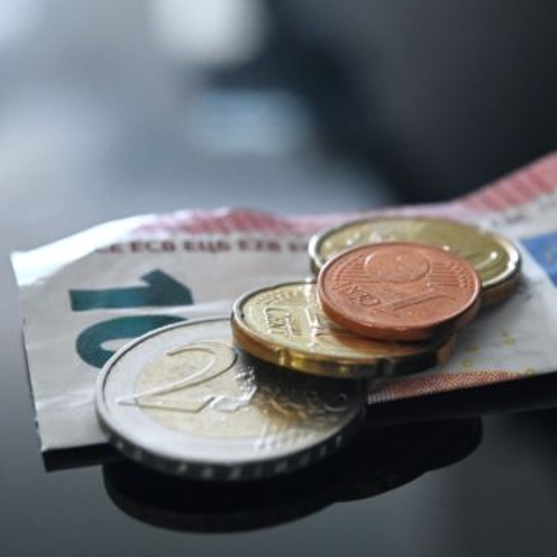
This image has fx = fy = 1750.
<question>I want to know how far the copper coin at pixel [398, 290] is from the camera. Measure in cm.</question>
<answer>The copper coin at pixel [398, 290] sits about 17.7 cm away.</answer>
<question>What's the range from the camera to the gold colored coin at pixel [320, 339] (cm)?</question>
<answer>Estimated at 17.0 cm.</answer>
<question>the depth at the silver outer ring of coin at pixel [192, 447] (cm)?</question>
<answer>Roughly 15.8 cm.</answer>
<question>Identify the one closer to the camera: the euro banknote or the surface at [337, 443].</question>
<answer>Going with the surface at [337, 443].</answer>
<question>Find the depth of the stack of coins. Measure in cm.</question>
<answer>About 16.6 cm.</answer>
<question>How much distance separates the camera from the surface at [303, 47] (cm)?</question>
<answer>I'd say 24.9 cm.</answer>
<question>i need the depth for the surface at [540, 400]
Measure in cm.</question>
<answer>17.4 cm or so.</answer>
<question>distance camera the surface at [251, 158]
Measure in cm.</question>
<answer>Around 22.2 cm.</answer>
